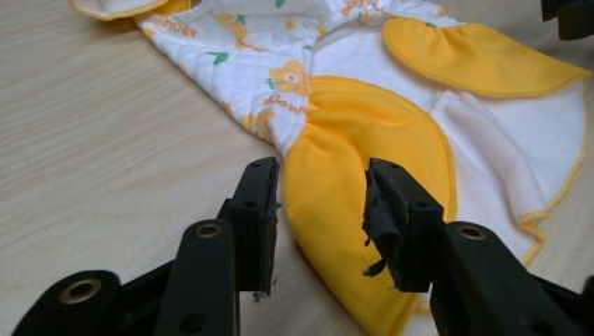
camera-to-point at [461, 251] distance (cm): 6.2
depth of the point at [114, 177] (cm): 13.8
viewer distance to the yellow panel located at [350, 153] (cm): 14.4
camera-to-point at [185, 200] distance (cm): 13.5
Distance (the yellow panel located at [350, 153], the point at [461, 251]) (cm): 8.6
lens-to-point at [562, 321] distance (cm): 4.6
